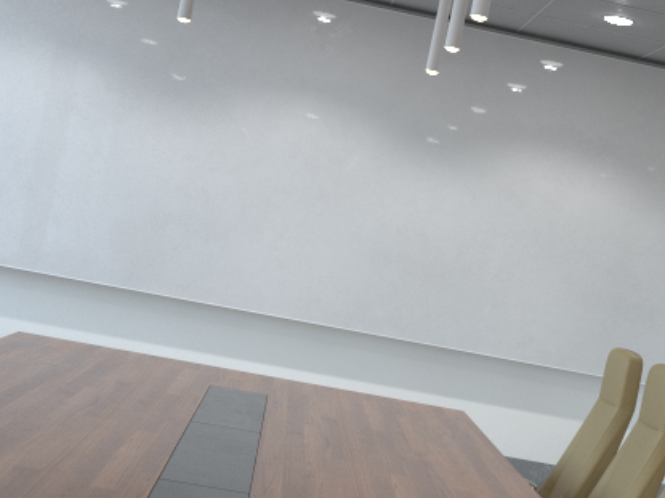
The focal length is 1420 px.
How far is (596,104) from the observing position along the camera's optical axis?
36.0 feet

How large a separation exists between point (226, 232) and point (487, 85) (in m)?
2.30

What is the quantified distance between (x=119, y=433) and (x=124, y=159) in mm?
6276

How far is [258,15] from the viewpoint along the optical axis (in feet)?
35.7

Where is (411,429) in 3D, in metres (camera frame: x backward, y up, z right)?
(-6.24, -0.80, 0.35)

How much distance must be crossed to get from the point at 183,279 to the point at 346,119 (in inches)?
68.3

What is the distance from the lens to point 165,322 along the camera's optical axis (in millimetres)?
11116

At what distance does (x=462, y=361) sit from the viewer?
36.7ft

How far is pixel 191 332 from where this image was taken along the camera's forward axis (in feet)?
36.5

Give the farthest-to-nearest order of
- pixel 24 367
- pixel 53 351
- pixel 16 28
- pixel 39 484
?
1. pixel 16 28
2. pixel 53 351
3. pixel 24 367
4. pixel 39 484

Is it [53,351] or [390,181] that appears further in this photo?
[390,181]

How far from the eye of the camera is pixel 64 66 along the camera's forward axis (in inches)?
428

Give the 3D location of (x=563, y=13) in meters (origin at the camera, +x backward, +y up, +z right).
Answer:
(-9.88, 1.65, 1.62)

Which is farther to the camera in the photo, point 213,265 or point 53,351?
point 213,265

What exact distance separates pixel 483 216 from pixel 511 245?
1.04ft

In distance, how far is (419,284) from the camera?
11.0m

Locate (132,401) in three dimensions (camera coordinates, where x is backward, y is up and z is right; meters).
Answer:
(-5.60, -0.59, -0.77)

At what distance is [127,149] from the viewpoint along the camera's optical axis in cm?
1088

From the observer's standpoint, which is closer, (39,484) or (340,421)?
(39,484)

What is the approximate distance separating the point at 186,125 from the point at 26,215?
53.4 inches

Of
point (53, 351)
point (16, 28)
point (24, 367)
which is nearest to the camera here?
point (24, 367)

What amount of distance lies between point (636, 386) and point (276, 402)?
64.2 inches

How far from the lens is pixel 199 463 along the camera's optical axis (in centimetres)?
449
